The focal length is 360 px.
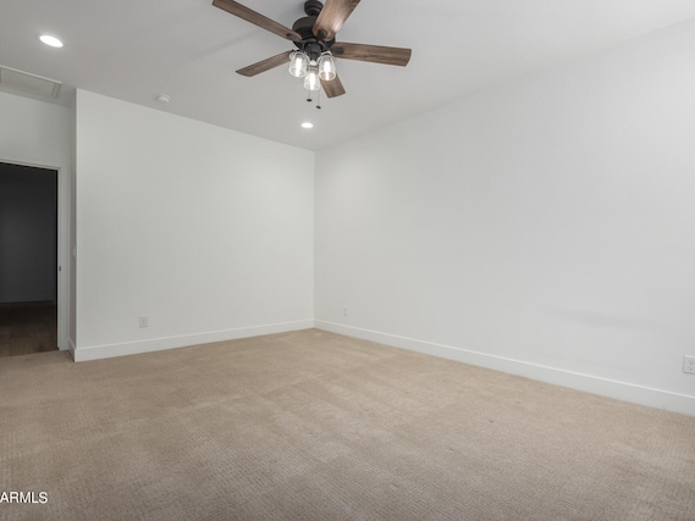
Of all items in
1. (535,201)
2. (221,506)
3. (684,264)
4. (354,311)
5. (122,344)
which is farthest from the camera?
(354,311)

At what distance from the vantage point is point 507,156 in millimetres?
3401

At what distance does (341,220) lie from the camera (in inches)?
203

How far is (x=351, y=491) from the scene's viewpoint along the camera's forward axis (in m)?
1.65

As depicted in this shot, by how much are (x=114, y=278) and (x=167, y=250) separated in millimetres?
625

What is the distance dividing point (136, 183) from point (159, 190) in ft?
0.79

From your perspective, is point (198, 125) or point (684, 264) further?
point (198, 125)

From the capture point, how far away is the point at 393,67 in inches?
121

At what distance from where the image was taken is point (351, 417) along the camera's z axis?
2.41 meters

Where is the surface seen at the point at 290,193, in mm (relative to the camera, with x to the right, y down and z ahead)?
(-861, -1015, 5366)

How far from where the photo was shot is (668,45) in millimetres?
2536

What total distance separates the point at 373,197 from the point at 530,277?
2.22 metres

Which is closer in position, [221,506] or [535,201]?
[221,506]

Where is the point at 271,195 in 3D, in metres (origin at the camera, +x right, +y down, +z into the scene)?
(-1.09, -0.94, 5.17)

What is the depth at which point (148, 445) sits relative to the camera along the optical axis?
6.70ft

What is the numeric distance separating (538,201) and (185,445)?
3.31 m

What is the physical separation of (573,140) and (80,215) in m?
4.76

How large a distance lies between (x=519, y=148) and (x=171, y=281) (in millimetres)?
4065

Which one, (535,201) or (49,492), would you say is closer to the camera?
(49,492)

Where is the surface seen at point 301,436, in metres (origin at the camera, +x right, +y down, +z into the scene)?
(-0.28, 1.07, 2.16)

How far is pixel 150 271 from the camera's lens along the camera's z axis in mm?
4127

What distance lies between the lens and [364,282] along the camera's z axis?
4806mm

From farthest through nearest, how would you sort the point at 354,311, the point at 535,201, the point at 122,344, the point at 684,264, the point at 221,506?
the point at 354,311, the point at 122,344, the point at 535,201, the point at 684,264, the point at 221,506
